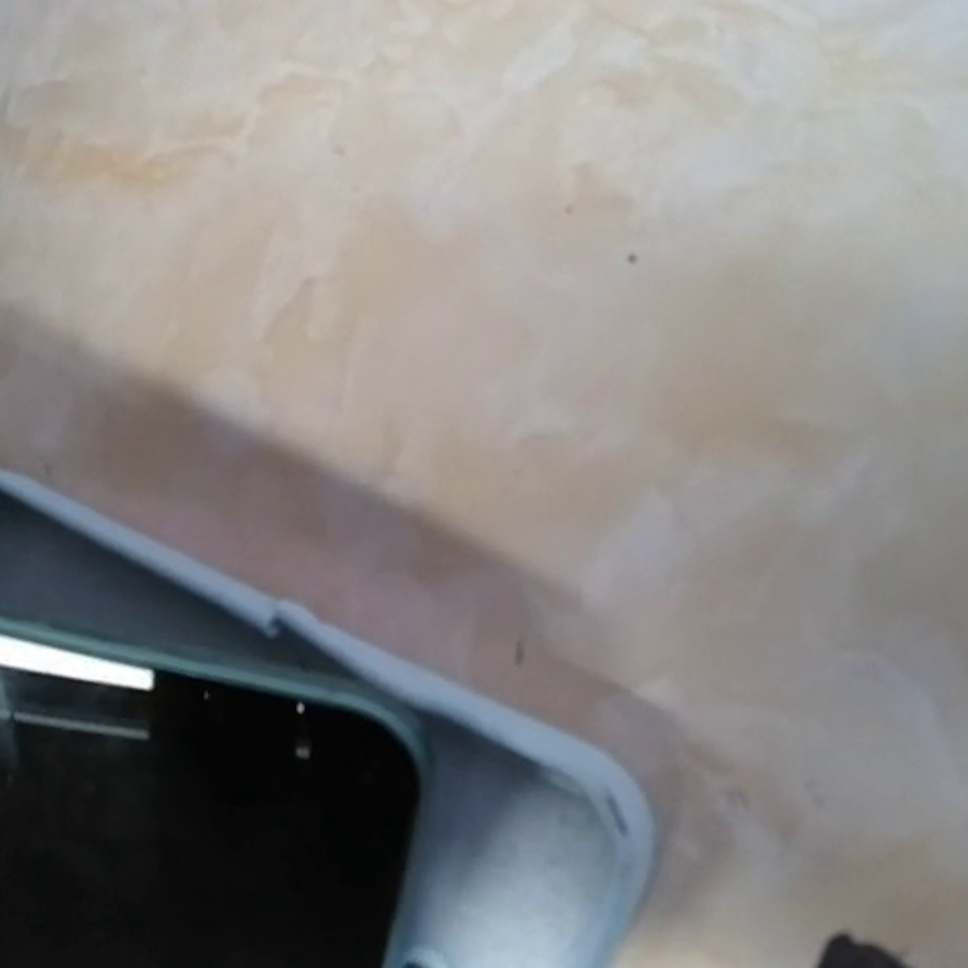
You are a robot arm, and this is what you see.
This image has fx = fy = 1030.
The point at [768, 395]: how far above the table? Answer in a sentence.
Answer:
It's 0.0 cm up.
